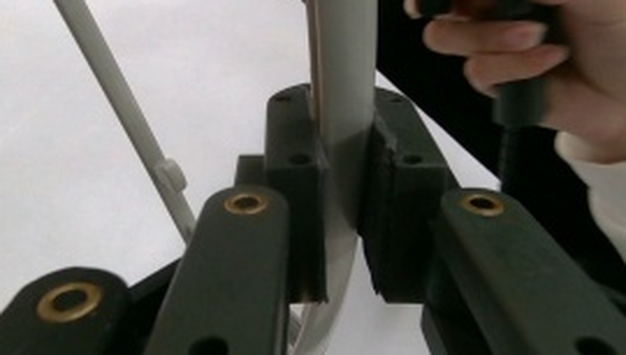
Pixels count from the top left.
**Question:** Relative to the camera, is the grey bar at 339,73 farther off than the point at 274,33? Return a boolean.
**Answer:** false

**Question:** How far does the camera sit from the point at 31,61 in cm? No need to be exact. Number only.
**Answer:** 29

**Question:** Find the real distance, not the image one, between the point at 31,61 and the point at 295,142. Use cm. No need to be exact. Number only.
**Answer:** 26

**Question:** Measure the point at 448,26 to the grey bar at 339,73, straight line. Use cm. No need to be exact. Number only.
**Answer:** 17

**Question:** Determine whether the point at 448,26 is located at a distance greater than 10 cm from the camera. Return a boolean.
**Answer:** true

